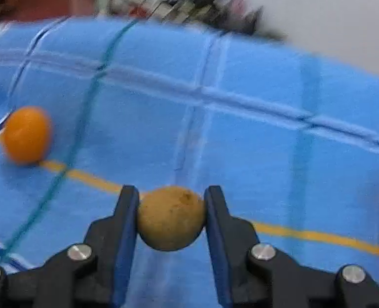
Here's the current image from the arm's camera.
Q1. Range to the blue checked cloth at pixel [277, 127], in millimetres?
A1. About 201 mm.

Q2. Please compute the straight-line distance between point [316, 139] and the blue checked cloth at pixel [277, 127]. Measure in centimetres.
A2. About 3.0 cm.

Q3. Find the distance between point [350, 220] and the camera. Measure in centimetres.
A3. About 17.5 cm.

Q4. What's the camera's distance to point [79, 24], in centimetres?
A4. About 23.0 cm.

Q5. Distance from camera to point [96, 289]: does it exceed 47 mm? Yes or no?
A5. Yes.

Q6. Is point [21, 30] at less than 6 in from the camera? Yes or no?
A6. No.

